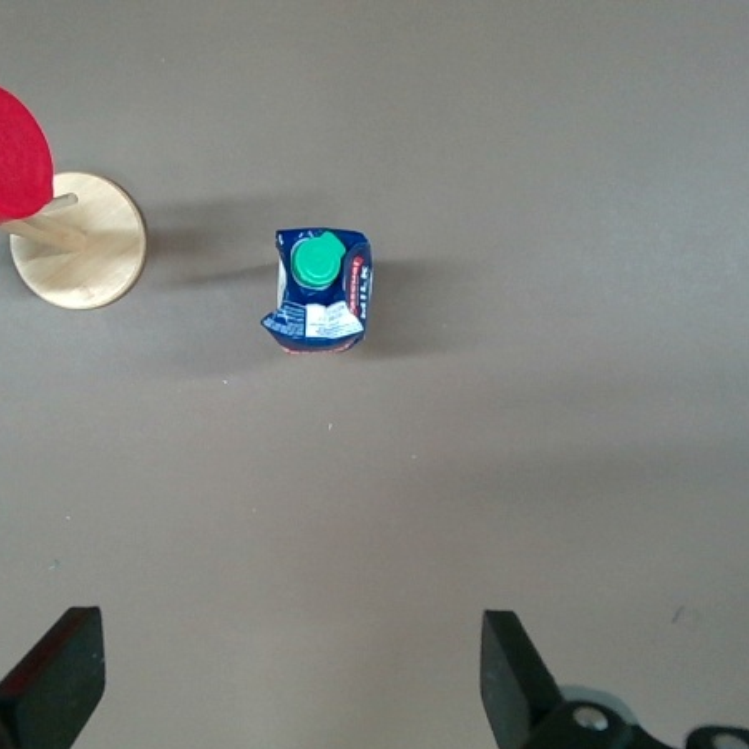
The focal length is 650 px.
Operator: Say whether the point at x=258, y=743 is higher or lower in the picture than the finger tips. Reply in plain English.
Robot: The point at x=258, y=743 is lower in the picture.
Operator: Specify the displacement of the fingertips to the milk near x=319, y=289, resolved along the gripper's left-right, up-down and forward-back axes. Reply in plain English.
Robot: The arm brings its fingertips to the milk near x=319, y=289 by translating the gripper 2 mm right, 114 mm up and 260 mm forward.
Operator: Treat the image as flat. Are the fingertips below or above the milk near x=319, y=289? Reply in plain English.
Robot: In the image, the fingertips are below the milk near x=319, y=289.
